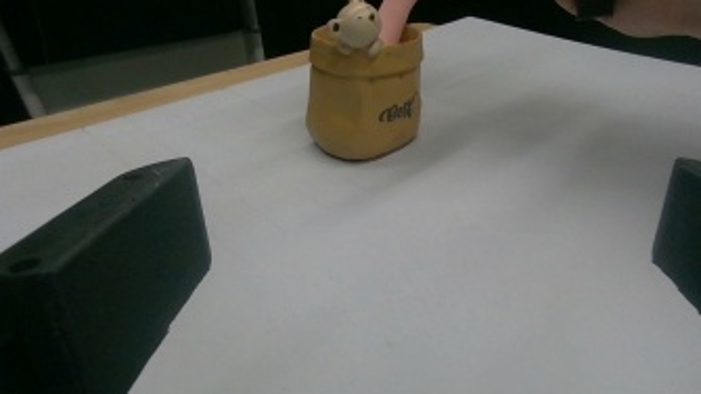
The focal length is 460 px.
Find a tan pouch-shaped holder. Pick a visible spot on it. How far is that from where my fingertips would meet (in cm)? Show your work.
Where the fingertips would meet: pixel (429, 184), depth ≈ 10.8 cm
Tan pouch-shaped holder: pixel (363, 110), depth ≈ 29.5 cm
Ahead = object depth - fingertip depth = 29.5 - 10.8 = 18.7 cm
Right of the fingertips ≈ -3.5 cm
Down from the fingertips ≈ -5.6 cm
Distance = sqrt(ahead^2 + right^2 + down^2) = sqrt(18.7^2 + (-3.5)^2 + (-5.6)^2) = 19.8 cm
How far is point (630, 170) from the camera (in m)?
0.322
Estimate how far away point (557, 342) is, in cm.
19.5
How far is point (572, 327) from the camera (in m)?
0.202
